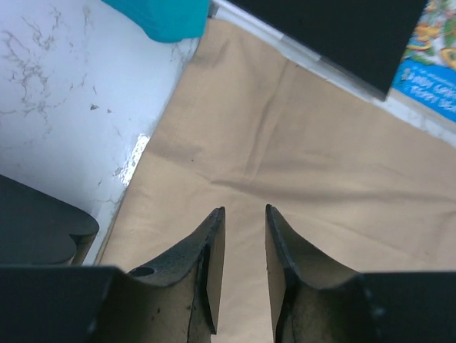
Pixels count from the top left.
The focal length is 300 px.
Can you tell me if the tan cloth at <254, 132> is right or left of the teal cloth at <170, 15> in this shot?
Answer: right
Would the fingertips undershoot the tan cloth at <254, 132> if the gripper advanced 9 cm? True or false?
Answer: true
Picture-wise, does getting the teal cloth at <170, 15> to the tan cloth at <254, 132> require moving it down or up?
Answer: down
